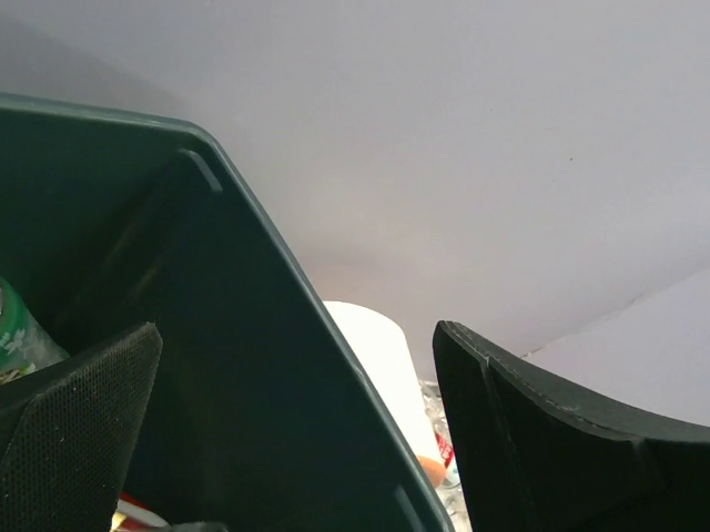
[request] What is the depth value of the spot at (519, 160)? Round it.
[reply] 0.48 m
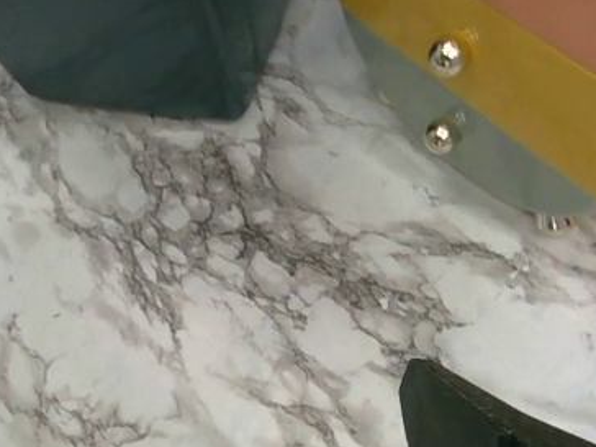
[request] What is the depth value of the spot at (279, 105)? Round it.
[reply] 0.58 m
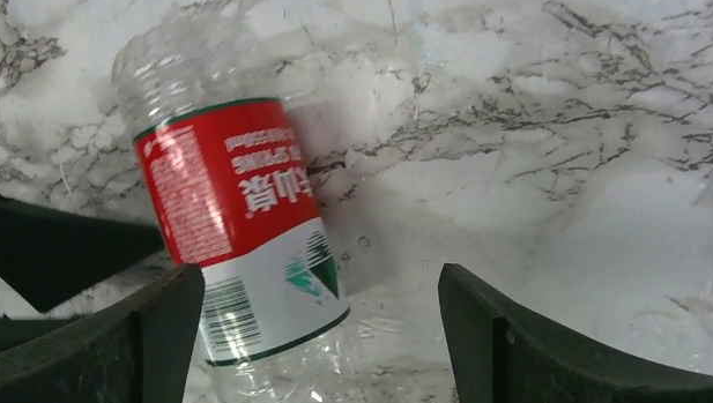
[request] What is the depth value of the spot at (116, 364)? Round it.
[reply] 0.09 m
